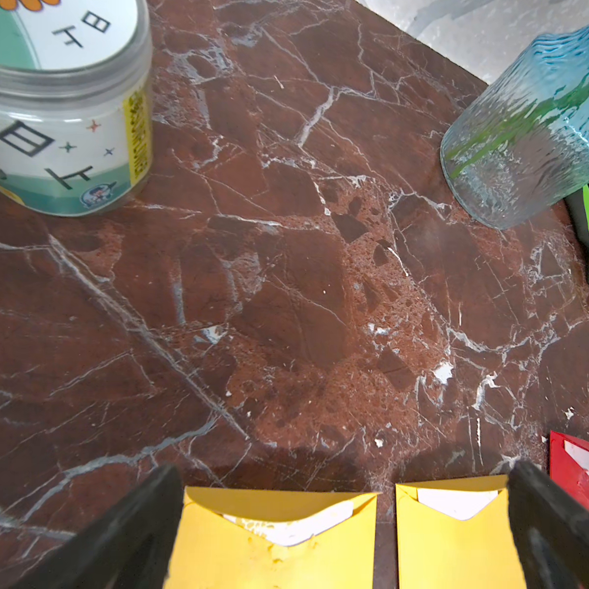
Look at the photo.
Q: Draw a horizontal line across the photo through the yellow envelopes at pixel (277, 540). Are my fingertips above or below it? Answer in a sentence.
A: In the photo, the fingertips are above the yellow envelopes at pixel (277, 540).
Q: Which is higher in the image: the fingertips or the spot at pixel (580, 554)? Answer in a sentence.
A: In the image, the fingertips appear higher than the spot at pixel (580, 554).
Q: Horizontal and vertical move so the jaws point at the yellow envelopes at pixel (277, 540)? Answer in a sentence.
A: To center the yellow envelopes at pixel (277, 540) on the tool axis, the gripper moves 34 mm left and 96 mm down.
